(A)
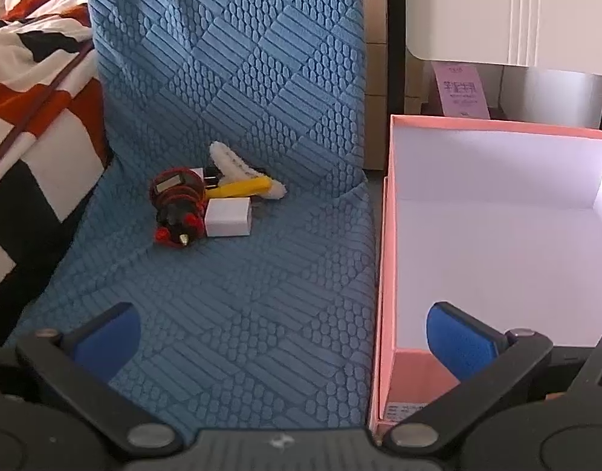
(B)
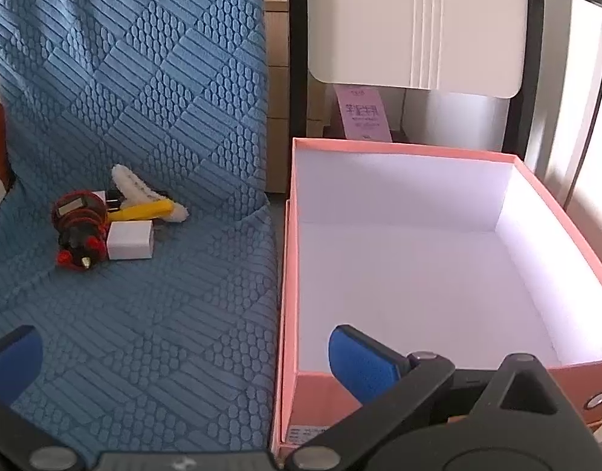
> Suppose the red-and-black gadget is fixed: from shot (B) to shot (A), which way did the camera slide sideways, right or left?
left
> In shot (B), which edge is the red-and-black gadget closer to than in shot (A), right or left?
left
